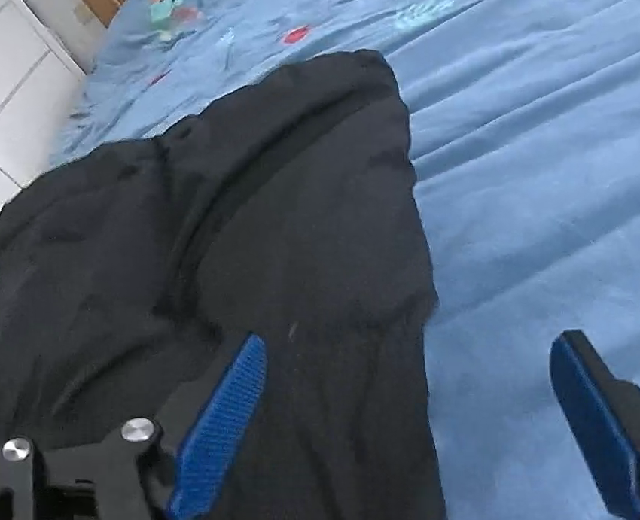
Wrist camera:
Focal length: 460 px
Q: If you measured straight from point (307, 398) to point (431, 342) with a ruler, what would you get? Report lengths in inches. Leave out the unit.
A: 5.2
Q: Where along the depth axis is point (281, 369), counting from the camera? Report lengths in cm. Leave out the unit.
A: 14.9
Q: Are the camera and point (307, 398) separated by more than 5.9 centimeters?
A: yes
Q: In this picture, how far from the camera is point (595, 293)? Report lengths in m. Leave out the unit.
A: 0.208
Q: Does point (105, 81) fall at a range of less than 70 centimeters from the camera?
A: no
